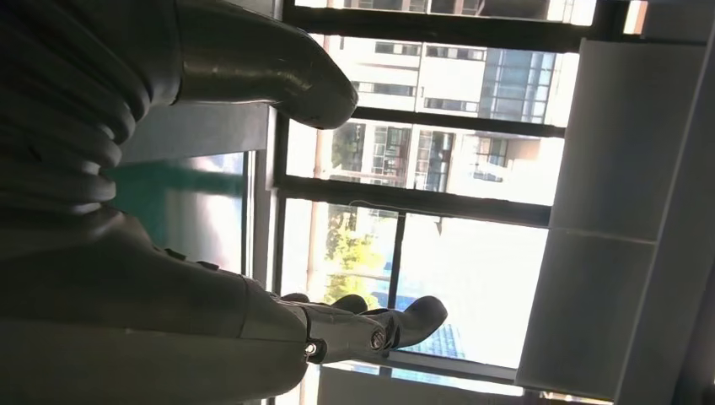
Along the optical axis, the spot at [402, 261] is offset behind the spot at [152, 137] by 1.50 m.
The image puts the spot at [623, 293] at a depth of 1.53 m.
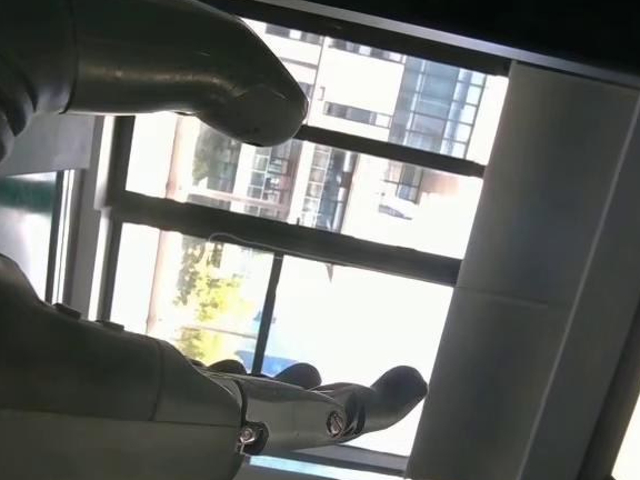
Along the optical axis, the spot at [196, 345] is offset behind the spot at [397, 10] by 1.66 m.
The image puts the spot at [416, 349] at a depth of 1.96 m.
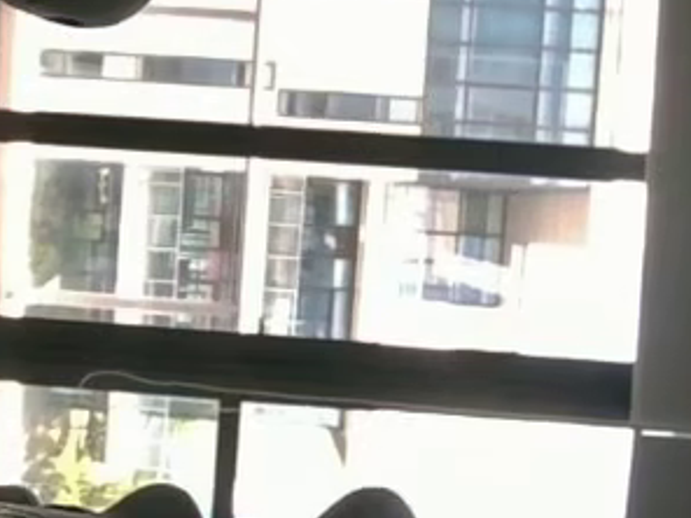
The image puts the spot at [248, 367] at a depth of 1.80 m.
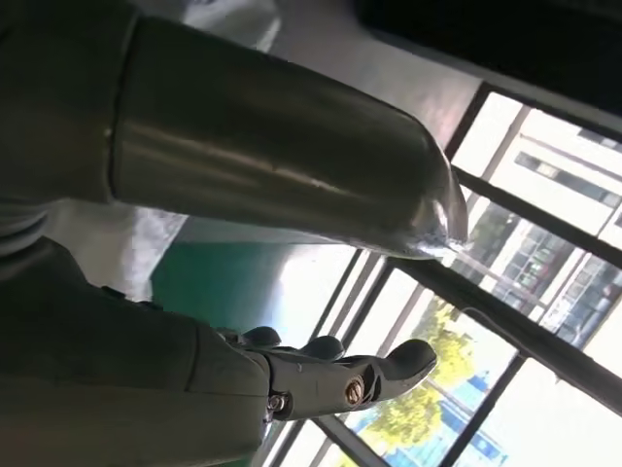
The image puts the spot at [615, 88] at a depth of 0.22 m.
